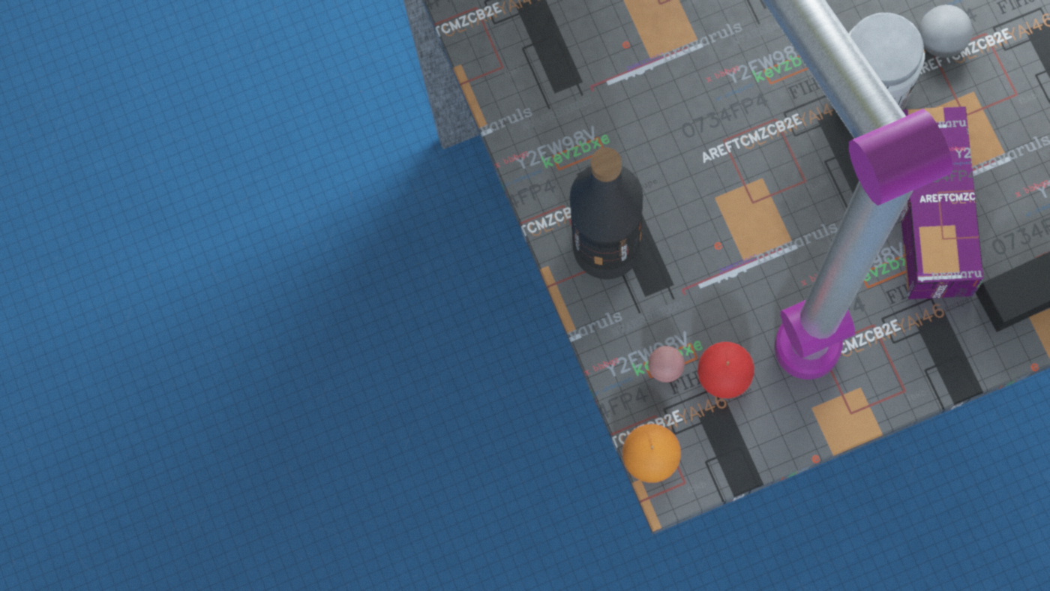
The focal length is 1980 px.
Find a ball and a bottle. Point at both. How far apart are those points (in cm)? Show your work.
Ball: pixel (946, 31), depth: about 221.7 cm
Bottle: pixel (606, 217), depth: about 202.1 cm
Offset across the image: about 44.4 cm
Depth offset = 221.7 - 202.1 = 19.6 cm
Straight-line distance = sqrt(offset across the image^2 + depth offset^2) = sqrt(44.4^2 + 19.6^2) = 48.5 cm
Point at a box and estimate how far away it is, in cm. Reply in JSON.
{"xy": [944, 221], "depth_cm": 214.6}
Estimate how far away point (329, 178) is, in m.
3.02
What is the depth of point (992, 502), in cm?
285.8
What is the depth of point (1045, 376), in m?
2.90
